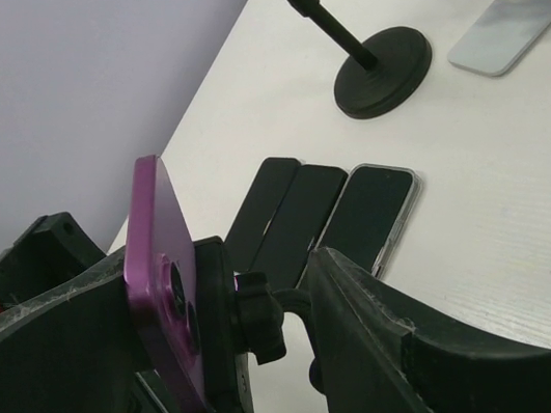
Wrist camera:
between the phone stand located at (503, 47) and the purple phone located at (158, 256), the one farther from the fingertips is the phone stand.
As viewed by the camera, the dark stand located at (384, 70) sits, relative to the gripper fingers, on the right.
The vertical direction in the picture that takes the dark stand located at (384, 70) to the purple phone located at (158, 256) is down.
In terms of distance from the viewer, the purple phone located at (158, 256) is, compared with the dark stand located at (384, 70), closer.
